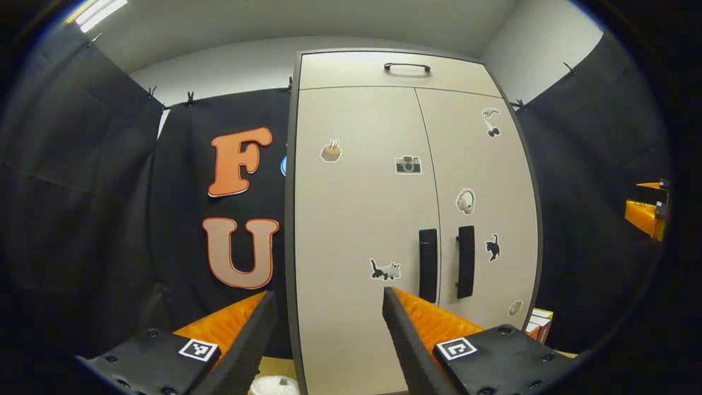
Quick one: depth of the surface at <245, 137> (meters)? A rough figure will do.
0.86
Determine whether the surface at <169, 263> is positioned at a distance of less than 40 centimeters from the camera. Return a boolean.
false
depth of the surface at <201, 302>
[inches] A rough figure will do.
28
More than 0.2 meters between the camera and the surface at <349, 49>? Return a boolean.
true
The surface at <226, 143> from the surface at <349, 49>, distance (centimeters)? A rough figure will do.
67
